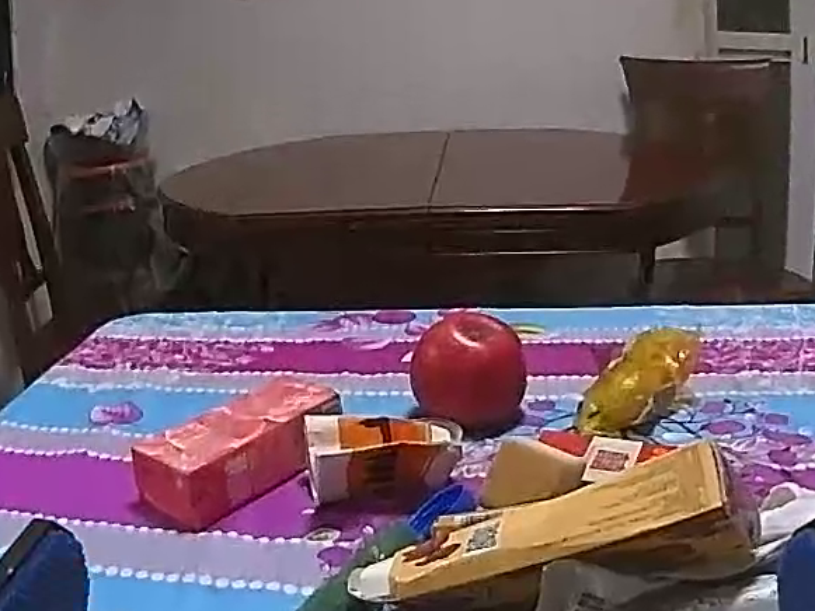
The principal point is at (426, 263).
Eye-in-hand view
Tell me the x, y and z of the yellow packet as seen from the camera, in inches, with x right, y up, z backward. (5.5, -2.6, -22.1)
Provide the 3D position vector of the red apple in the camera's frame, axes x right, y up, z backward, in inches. (1.0, -2.2, -21.8)
